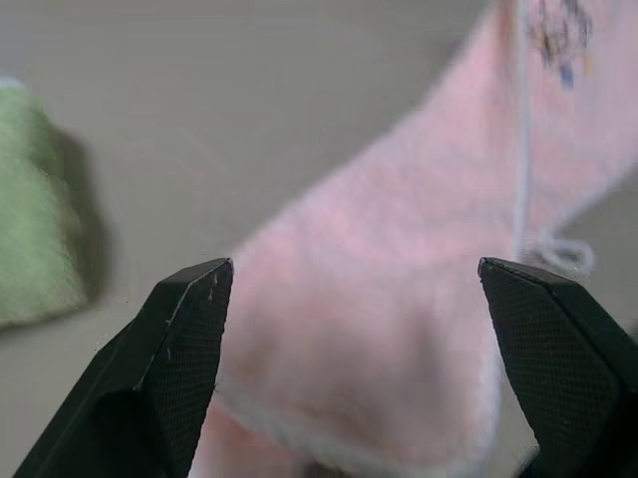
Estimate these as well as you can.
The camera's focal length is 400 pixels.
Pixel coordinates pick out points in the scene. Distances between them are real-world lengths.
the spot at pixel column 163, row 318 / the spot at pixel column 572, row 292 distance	7.6 cm
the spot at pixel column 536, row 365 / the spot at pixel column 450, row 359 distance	10.8 cm
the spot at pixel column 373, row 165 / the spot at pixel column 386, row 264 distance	9.0 cm
